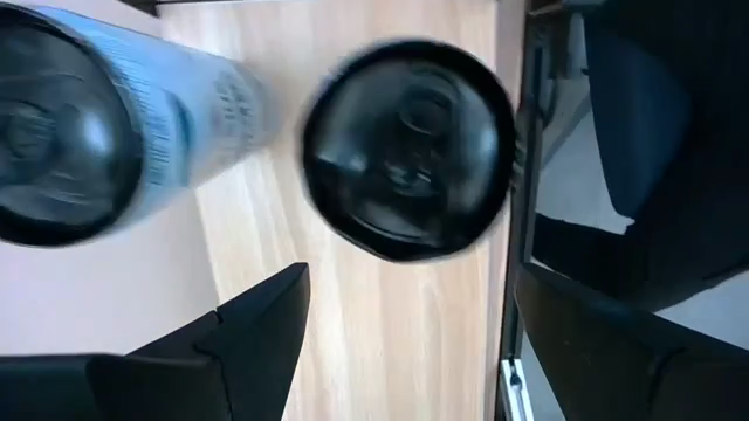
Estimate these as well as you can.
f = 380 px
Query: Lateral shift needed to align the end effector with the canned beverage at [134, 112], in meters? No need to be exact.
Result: 0.07 to the left
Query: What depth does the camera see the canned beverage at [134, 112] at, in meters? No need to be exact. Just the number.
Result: 0.09
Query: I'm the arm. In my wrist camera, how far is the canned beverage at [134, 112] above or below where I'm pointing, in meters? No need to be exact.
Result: 0.05 up
